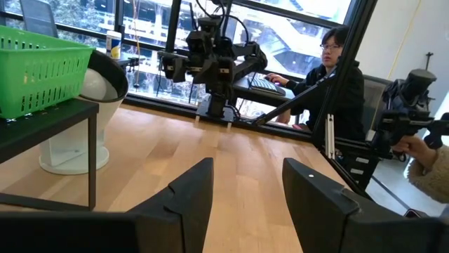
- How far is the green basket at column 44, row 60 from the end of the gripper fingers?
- 20cm.
